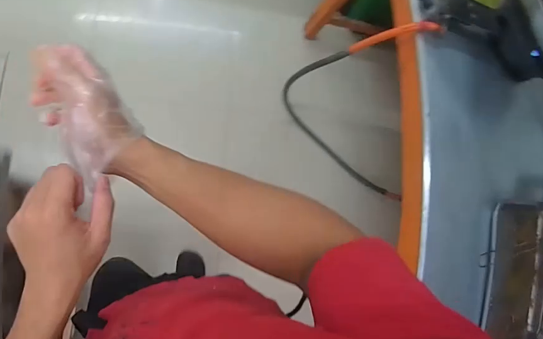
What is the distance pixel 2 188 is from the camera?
0.590 m

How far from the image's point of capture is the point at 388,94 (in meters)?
1.917

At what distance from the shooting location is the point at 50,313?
0.293 meters

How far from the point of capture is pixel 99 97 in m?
0.331

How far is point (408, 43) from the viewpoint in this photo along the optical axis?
88.1 cm

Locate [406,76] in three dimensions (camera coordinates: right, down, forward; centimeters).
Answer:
(33.9, -22.3, 89.8)

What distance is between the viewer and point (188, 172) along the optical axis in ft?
1.241

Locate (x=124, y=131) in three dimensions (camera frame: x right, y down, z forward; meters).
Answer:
(-0.138, -0.037, 0.350)

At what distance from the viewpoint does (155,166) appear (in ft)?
1.204

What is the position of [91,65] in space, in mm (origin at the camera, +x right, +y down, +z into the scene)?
(-182, -110, 360)

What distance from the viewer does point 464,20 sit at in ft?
2.820

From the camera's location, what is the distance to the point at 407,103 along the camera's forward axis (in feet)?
2.938

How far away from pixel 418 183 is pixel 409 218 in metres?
0.082
